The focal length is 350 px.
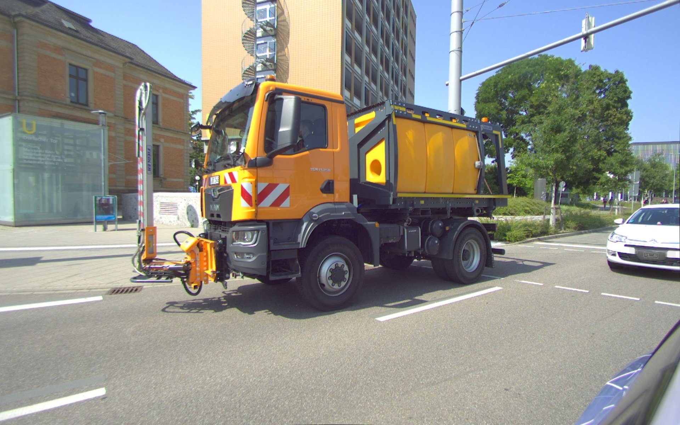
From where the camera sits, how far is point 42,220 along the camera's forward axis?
46.5 ft

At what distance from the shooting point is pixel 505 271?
25.0ft

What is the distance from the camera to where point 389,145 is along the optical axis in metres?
5.70

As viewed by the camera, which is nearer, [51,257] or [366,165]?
[366,165]

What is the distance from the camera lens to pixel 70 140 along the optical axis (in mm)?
14974

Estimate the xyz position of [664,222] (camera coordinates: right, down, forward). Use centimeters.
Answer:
(701, 30, 748)

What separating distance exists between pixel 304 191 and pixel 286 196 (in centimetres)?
29

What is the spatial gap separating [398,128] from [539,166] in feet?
46.9

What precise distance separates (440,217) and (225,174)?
4243mm

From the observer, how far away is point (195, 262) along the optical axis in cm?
492

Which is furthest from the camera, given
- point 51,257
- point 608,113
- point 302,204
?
point 608,113

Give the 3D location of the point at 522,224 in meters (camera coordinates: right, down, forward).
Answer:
(7.40, 0.61, 13.92)

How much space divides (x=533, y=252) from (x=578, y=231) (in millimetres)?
8074

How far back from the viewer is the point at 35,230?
12.3 meters

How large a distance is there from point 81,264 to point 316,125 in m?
6.25

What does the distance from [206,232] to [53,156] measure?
13.4 m

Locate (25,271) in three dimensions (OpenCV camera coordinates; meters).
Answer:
(-6.04, 1.19, 6.85)

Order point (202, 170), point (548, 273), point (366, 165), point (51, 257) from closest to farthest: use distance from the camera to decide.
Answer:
point (202, 170) < point (366, 165) < point (548, 273) < point (51, 257)

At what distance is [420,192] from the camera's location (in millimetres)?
5797

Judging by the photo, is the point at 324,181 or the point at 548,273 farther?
the point at 548,273

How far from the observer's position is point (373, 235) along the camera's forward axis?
17.5 feet

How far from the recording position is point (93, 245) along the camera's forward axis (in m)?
9.69

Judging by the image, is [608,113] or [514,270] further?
[608,113]
